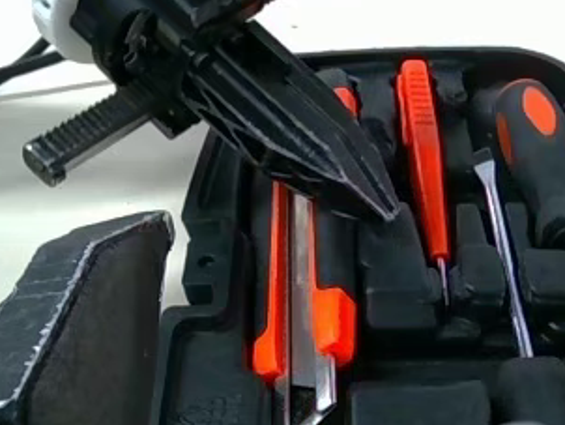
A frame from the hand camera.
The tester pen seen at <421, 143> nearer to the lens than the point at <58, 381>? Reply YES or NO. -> NO.
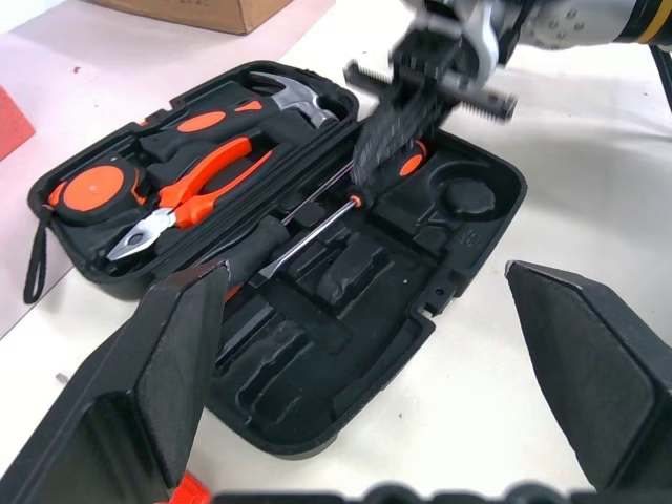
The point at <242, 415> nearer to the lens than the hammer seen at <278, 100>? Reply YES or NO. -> YES.
